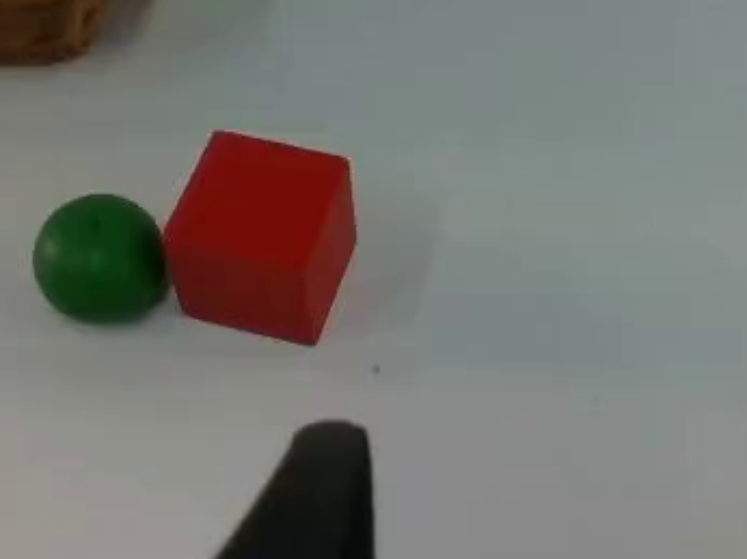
Which is bigger in real life, the red cube at pixel (262, 227) or the green ball?

red cube

Can you tell me if the green ball is right or left of the red cube at pixel (262, 227) in this shot?

left

